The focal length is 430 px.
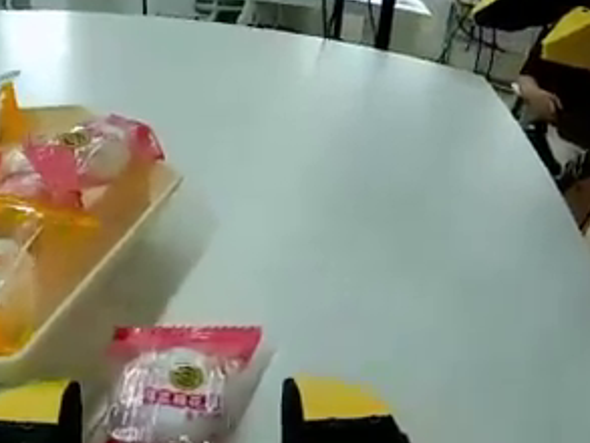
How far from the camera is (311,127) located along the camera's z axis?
1.111ft

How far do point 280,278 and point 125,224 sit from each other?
0.234ft

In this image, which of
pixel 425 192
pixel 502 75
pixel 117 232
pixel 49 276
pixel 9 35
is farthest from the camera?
pixel 502 75

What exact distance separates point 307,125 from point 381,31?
76.0cm

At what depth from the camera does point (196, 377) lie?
0.385ft

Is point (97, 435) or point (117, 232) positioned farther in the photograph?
point (117, 232)

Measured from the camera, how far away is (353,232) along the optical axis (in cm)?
22.6

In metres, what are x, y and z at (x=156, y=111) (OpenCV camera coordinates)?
(-0.112, -0.090, 0.326)

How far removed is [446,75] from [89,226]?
58.6cm

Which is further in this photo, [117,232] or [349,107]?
[349,107]

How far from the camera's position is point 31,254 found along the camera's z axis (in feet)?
0.428

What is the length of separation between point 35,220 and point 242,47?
0.491m

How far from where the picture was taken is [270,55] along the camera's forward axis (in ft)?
1.770

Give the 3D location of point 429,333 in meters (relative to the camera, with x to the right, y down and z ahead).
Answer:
(0.060, 0.048, 0.173)

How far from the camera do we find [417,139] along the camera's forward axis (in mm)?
353

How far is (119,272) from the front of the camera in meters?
0.171

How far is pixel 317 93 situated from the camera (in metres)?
0.418

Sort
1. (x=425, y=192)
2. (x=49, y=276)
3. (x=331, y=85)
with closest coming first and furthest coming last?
1. (x=49, y=276)
2. (x=425, y=192)
3. (x=331, y=85)

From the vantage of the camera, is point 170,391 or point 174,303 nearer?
point 170,391

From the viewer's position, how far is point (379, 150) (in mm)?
322

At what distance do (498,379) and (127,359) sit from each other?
0.472 feet

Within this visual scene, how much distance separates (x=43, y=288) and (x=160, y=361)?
5.1cm

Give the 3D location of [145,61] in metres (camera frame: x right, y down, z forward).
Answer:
(-0.171, -0.189, 0.453)
